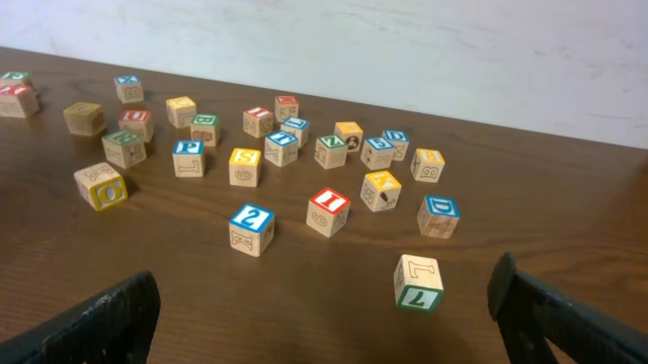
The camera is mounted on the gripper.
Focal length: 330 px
Looking through the camera, the yellow-faced cube at [246, 157] is about 0.354 m away.
To bring the tool in line with the yellow-faced cube at [246, 157], nudge it left.
The block at [253, 220] has a depth from the camera of 0.280 m.
In the left-right direction, the block at [253, 220] is displaced from the claw by 0.058 m to the left.
